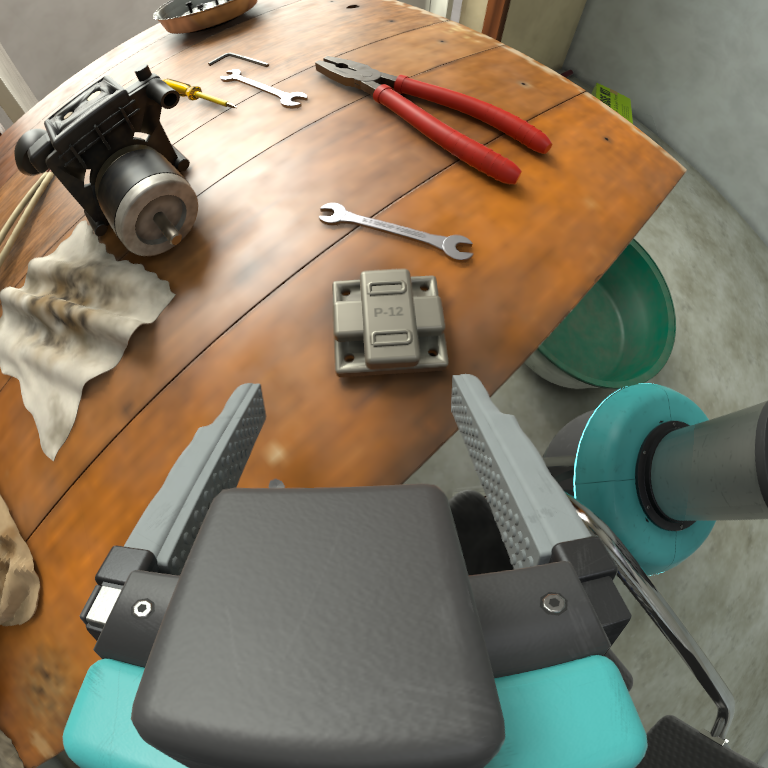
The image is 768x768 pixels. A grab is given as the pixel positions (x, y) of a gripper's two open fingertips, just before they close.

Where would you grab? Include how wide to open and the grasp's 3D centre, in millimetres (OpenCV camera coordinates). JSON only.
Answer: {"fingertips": [[313, 330], [461, 324]], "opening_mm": 79, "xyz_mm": [2, -30, 209]}

